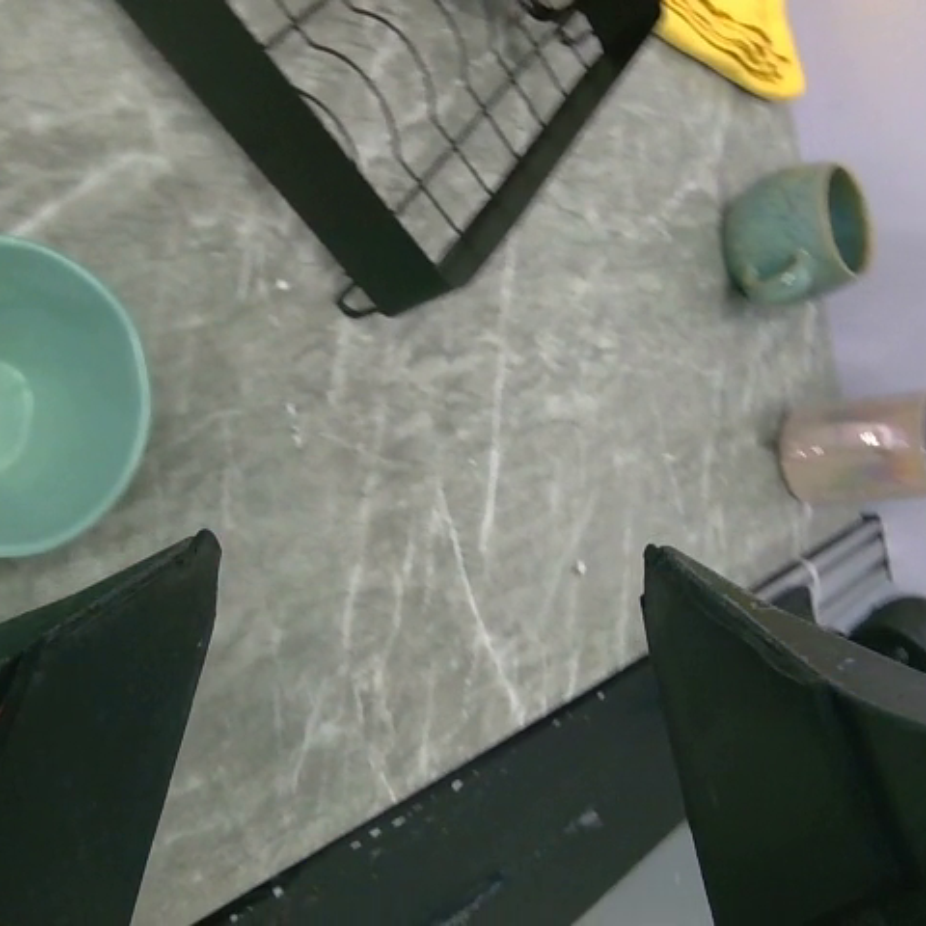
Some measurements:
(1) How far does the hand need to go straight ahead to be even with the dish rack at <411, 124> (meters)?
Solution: ~0.320m
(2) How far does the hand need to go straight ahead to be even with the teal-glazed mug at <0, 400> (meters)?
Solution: ~0.105m
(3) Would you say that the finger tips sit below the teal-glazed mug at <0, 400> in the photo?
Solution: yes
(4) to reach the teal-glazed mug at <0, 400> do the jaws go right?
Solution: no
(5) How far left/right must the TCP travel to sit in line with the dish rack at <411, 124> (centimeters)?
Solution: left by 2.4cm
